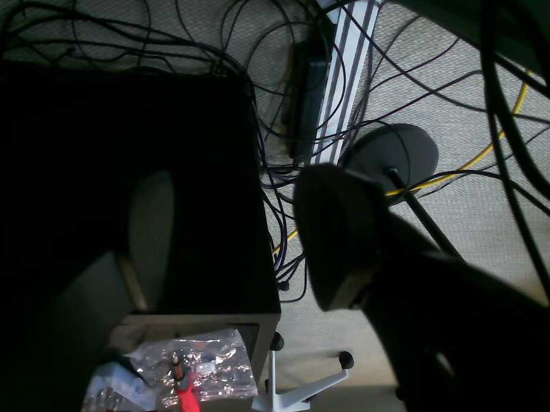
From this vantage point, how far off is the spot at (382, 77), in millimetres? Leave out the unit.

659

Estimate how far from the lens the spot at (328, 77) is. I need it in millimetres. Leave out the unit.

586

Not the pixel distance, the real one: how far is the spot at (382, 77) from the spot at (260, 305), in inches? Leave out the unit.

22.4

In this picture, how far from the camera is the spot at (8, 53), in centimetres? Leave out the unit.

52.4

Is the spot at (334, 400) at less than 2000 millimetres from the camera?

Yes.

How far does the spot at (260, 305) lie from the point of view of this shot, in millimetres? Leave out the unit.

252

